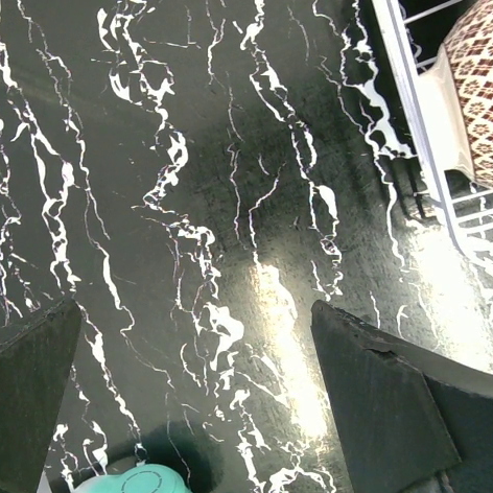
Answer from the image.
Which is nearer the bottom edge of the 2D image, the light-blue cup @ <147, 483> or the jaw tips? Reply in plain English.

The light-blue cup @ <147, 483> is closer to the bottom edge than the jaw tips.

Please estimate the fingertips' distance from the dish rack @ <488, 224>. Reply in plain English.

The straight-line distance between the gripper tips and the dish rack @ <488, 224> is 9.5 in.

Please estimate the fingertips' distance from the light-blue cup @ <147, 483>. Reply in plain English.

The straight-line distance between the gripper tips and the light-blue cup @ <147, 483> is 10.1 in.

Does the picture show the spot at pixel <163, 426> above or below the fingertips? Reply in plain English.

The spot at pixel <163, 426> appears below the fingertips in the picture.

